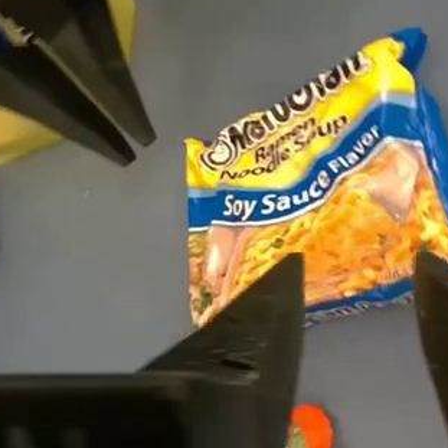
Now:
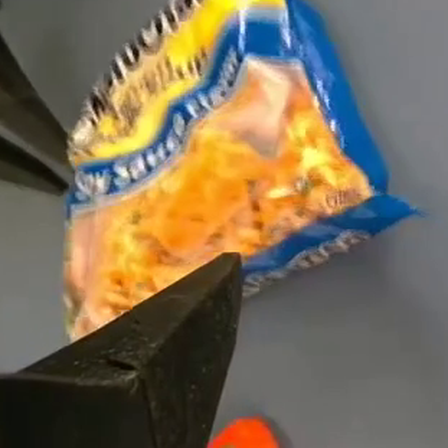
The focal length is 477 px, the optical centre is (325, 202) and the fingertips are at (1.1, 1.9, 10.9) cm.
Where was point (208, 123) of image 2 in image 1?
[348, 181]
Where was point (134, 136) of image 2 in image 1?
[278, 175]
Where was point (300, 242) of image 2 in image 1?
[406, 285]
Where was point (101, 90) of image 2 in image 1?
[244, 128]
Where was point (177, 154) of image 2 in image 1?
[319, 200]
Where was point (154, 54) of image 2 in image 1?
[302, 114]
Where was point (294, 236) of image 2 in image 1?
[403, 281]
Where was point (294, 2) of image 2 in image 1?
[421, 92]
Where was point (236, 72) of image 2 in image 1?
[375, 145]
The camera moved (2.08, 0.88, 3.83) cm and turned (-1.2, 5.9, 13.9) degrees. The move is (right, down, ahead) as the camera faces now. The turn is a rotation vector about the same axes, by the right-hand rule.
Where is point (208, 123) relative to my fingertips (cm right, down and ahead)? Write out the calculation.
In image 1: (348, 181)
Lens distortion: small
Corrected for the turn = (348, 181) rotated by (1.2, -5.9, -13.9) degrees = (292, 172)
Shift in x = 292 - 208 = 84 px
Pixels from centre = 292 - 325 = -33 px
Depth = (focal length * move right - pixels from centre * move ahead) / shift = (477 * 2.08 - (-33) * 3.83) / 84 = (992.16 - (-126.39)) / 84 = 1118.55 / 84 = 13.3 cm
Right of the camera = (x - centre x) * depth / focal length = (208 - 325) * 13.3 / 477 = -3.3 cm
Down from the camera = (y - centre y) * depth / focal length = (123 - 202) * 13.3 / 477 = -2.2 cm
From the fingertips = (right, down, depth) - fingertips = (-3.3, -2.2, 13.3) - (1.1, 1.9, 10.9) = (-4.4, -4.1, 2.4) cm
Between the fingers? no
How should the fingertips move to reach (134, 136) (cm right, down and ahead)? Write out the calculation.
In image 1: (278, 175)
Lens distortion: small
Corrected for the turn = (278, 175) rotated by (1.2, -5.9, -13.9) degrees = (222, 183)
Shift in x = 222 - 134 = 88 px
Pixels from centre = 222 - 325 = -103 px
Depth = (focal length * move right - pixels from centre * move ahead) / shift = (477 * 2.08 - (-103) * 3.83) / 88 = (992.16 - (-394.49)) / 88 = 1386.65 / 88 = 15.8 cm
Right of the camera = (x - centre x) * depth / focal length = (134 - 325) * 15.8 / 477 = -6.3 cm
Down from the camera = (y - centre y) * depth / focal length = (136 - 202) * 15.8 / 477 = -2.2 cm
From the fingertips = (right, down, depth) - fingertips = (-6.3, -2.2, 15.8) - (1.1, 1.9, 10.9) = (-7.4, -4.1, 4.9) cm
Between the fingers? no
